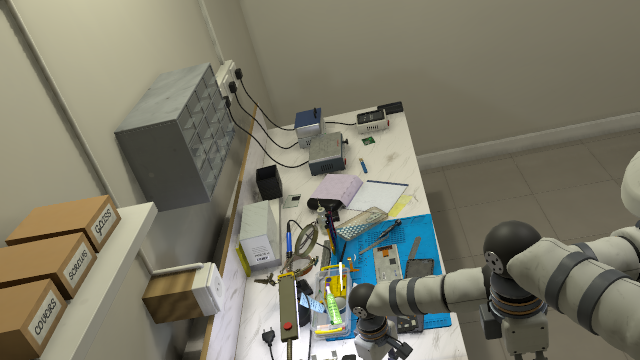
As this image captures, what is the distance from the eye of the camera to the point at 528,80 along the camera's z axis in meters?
3.014

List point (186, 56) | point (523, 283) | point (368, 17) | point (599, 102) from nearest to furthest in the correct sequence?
point (523, 283) → point (186, 56) → point (368, 17) → point (599, 102)

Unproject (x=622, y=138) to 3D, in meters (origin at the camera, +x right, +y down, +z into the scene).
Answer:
(1.719, -0.236, 3.081)

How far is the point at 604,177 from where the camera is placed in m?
2.821

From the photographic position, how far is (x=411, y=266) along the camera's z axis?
147.1 cm

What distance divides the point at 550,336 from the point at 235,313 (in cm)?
130.3

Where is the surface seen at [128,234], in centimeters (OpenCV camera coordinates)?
(-30.4, 8.7, 86.2)

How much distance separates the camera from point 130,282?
1236mm

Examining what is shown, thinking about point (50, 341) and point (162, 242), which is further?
point (162, 242)

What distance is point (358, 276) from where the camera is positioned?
1.502 m

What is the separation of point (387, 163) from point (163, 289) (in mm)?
993

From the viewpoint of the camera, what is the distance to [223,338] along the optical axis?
1.311m

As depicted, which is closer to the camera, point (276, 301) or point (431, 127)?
point (276, 301)

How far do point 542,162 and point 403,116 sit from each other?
1.214 meters

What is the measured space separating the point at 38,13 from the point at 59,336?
0.710 meters

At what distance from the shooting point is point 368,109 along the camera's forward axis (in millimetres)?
2432

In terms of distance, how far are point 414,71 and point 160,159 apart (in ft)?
6.539

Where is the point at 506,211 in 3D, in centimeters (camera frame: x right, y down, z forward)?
(95.7, 16.2, 278.2)

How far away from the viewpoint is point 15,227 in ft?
2.990

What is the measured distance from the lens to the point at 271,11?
2856 mm

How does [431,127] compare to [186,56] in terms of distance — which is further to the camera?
[431,127]

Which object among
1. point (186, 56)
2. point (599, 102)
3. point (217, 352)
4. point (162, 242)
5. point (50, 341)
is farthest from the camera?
point (599, 102)

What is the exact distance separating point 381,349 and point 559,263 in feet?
1.968
